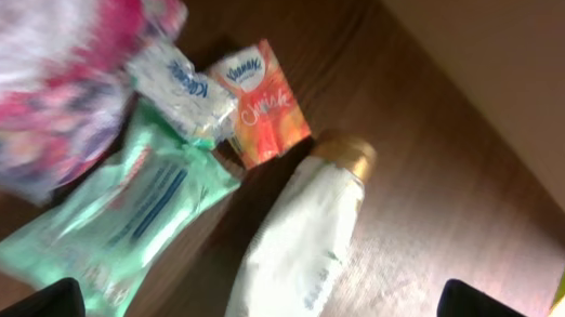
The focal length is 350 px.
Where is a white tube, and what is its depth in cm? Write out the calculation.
Position in the image: (291, 268)
Endpoints: (255, 237), (337, 277)
Apparent size = sqrt((337 - 255)**2 + (277 - 237)**2) = 91 px
Actual size ~ 6.2 cm
Distance = focal length * actual size / apparent size = 350 * 6.2 / 91 = 23.8 cm
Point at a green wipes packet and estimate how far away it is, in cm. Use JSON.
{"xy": [96, 241], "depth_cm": 18.1}
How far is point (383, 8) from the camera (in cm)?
33.0
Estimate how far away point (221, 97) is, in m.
0.20
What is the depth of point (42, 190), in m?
0.17
